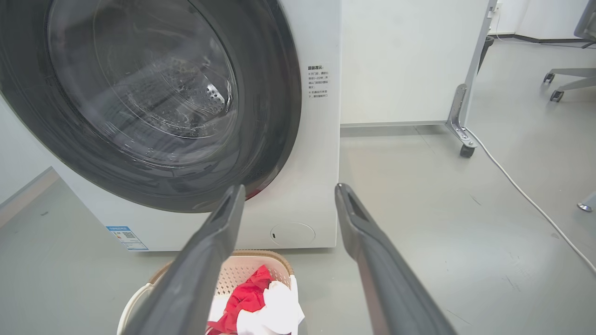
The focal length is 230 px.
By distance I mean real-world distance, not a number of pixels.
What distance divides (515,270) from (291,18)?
735 mm

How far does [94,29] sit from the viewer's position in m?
0.34

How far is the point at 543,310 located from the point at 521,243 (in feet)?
0.62

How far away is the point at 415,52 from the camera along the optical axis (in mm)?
849

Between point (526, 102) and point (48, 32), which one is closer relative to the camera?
point (48, 32)

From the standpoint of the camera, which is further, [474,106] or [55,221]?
[474,106]

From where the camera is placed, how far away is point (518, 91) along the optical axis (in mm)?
1407

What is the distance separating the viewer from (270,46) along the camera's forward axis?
11.86 inches

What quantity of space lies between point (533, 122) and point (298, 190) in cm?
134.6

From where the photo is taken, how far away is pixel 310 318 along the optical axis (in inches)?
19.98

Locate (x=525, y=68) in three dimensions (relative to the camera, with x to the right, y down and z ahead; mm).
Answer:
(1879, -960, 1789)

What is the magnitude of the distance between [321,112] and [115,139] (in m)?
0.40

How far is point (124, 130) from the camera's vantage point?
17.30 inches

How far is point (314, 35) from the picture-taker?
0.32m

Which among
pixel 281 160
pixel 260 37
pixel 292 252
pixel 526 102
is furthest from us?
pixel 526 102

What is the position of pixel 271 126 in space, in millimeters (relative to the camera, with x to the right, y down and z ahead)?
(-43, -94, 367)

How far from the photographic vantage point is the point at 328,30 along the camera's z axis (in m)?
0.31

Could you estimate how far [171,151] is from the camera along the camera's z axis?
454mm

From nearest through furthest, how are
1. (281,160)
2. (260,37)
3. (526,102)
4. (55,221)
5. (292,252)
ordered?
(260,37), (281,160), (292,252), (55,221), (526,102)

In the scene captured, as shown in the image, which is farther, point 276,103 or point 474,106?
point 474,106

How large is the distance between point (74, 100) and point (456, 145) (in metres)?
1.25

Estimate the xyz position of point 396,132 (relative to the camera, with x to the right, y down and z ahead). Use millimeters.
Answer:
(494, -259, 1140)

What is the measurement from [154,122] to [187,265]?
0.47m
